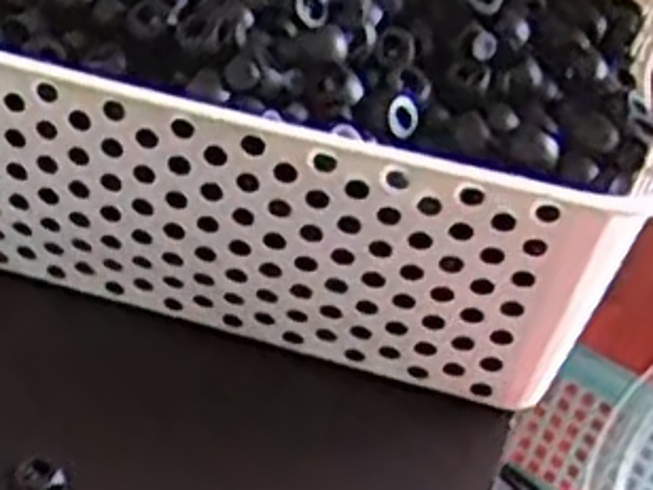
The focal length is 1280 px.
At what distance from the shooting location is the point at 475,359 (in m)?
0.45

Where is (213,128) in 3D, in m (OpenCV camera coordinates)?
(-0.035, -0.036, 0.394)

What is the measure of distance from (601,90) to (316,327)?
5.34 inches

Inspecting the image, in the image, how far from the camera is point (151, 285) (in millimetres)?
458

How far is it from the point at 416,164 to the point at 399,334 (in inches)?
3.25

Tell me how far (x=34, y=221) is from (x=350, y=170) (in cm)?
12.2

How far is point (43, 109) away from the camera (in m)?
0.40

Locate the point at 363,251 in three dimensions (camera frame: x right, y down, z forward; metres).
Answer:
(0.012, 0.002, 0.417)

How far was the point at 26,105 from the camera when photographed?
40.5 cm

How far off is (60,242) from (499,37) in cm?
17.0

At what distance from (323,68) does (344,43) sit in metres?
0.01

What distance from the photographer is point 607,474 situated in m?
0.78

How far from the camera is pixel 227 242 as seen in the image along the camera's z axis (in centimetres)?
42.6

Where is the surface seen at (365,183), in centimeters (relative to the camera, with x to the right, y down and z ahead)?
(1.2, -1.9, 39.6)

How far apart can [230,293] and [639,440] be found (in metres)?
0.39

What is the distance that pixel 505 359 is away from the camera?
17.44 inches

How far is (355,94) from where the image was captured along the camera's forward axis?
41.5 cm

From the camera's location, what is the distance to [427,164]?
1.248 feet
